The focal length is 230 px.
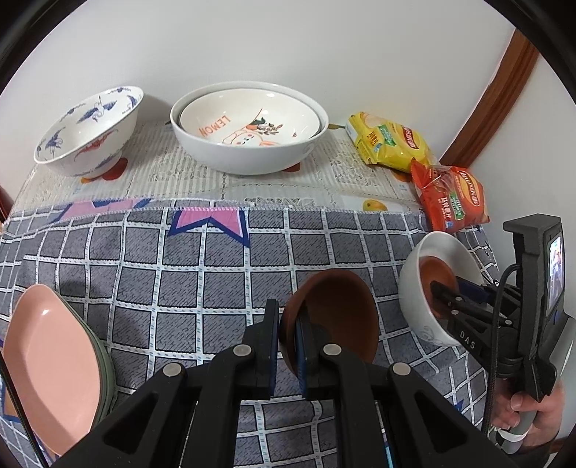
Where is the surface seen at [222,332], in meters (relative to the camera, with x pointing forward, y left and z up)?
(0.166, 0.054, -0.080)

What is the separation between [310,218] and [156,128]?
0.290 meters

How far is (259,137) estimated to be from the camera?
0.294m

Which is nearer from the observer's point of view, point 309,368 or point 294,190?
point 309,368

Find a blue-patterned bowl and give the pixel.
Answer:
(87, 134)

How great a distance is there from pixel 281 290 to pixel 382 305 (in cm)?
10.5

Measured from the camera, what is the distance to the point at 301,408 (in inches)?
5.09

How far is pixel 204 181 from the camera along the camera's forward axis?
0.251 metres

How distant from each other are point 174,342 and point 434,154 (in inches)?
26.50

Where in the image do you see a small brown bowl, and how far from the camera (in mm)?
[336, 310], 129 mm

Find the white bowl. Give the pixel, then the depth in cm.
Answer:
(417,306), 16.3 cm

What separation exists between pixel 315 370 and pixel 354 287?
0.227 ft

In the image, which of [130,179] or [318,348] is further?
[130,179]

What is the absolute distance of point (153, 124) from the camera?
0.987 ft

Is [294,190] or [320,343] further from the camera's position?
[294,190]

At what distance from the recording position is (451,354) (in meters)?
0.176

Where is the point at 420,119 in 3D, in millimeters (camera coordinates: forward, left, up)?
(398, -297, 263)

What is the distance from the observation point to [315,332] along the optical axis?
3.50 inches

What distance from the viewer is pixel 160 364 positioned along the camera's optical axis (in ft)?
0.454

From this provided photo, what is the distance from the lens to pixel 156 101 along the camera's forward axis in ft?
0.923
